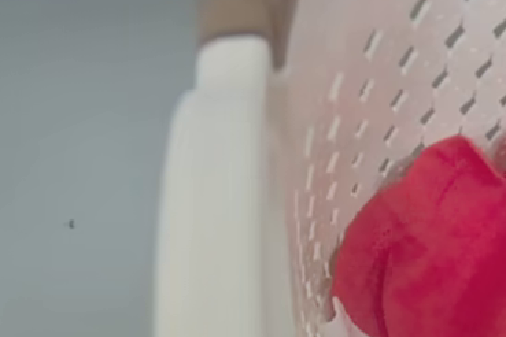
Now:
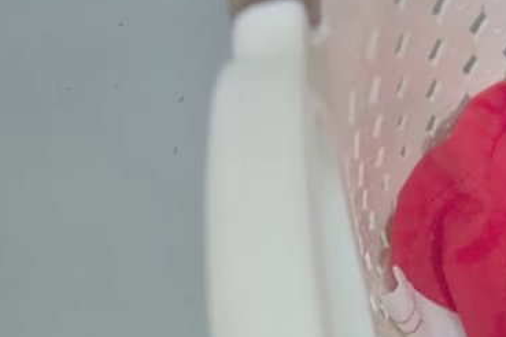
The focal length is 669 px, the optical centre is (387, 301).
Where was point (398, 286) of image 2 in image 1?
moved
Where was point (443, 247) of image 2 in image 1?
moved
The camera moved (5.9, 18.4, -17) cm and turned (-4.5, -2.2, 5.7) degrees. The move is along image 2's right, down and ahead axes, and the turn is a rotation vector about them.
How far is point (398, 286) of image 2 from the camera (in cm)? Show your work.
Match in image 1: it moved, so can't triangulate
Estimated depth ~ 17.0 cm
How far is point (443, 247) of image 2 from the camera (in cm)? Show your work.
Match in image 1: it moved, so can't triangulate
Estimated depth ~ 16.9 cm
